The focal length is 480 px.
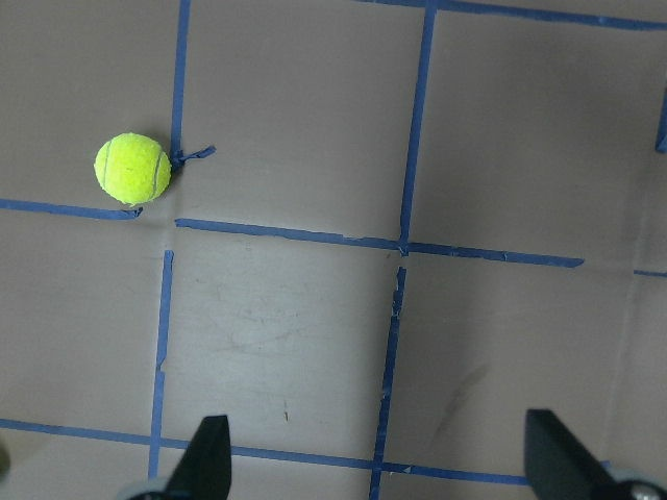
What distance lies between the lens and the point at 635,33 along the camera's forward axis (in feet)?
1.54

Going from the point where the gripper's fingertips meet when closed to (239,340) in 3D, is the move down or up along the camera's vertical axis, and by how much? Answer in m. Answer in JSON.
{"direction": "down", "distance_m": 0.037}

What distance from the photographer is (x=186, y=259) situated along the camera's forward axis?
1.639 ft

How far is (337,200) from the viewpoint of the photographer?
0.49 m

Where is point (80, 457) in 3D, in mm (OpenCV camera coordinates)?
(-281, 229, 525)

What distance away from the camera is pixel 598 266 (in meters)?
0.49

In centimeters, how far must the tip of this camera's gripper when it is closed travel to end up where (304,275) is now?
34.3

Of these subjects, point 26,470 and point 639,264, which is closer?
point 639,264

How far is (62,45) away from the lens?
478 mm

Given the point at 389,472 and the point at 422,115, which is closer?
the point at 422,115

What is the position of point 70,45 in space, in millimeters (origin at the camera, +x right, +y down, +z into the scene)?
(-267, -203, 478)

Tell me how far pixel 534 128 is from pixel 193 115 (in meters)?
0.34

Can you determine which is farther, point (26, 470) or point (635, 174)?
point (26, 470)

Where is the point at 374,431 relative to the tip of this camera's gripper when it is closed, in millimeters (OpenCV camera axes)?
(27, 137, 355)

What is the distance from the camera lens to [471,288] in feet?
1.63

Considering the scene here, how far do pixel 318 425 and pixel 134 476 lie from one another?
0.690 feet

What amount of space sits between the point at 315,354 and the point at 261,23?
1.112ft

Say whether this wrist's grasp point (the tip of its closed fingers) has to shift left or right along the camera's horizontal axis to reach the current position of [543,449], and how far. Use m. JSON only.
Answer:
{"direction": "right", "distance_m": 0.045}

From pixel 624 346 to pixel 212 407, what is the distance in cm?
43.9

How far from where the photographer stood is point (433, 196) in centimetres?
48.8

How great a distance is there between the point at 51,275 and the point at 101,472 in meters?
0.22

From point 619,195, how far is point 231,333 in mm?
421

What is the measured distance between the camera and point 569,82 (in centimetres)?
47.5

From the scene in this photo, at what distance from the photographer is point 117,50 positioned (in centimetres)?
47.8

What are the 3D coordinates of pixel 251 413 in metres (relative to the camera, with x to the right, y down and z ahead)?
(-0.092, 0.176, 0.516)
